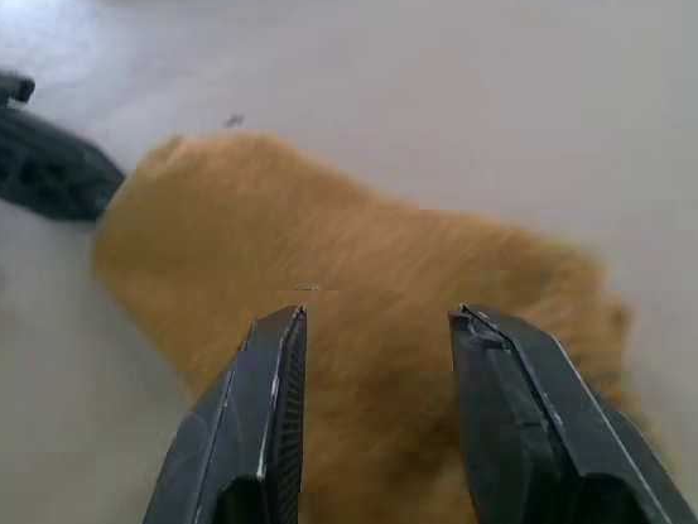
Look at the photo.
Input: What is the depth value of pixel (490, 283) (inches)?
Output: Around 4.3 in.
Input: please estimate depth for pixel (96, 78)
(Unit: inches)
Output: It's roughly 9.8 in from the lens.
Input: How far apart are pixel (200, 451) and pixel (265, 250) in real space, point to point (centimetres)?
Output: Estimated: 8.1 cm.
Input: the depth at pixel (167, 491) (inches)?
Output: The depth is 2.2 in.
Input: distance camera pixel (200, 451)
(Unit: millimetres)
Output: It's 61 mm away.
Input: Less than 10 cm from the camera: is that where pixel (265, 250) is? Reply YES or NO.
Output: NO
